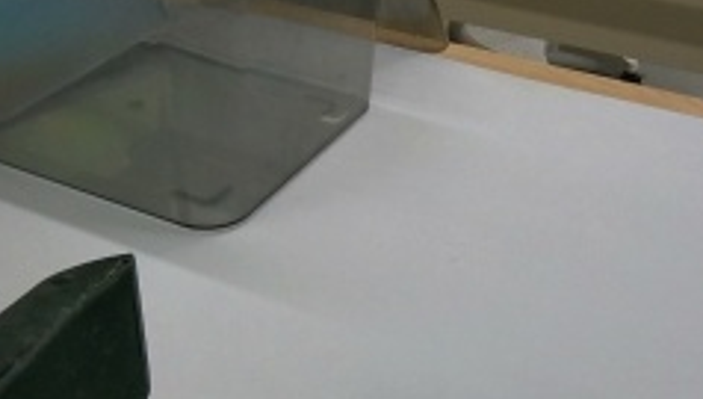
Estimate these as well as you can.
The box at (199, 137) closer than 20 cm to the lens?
no
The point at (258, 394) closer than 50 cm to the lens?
yes
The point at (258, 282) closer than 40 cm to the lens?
yes
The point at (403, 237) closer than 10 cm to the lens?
no
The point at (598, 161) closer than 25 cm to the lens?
no
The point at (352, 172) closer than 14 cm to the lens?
no
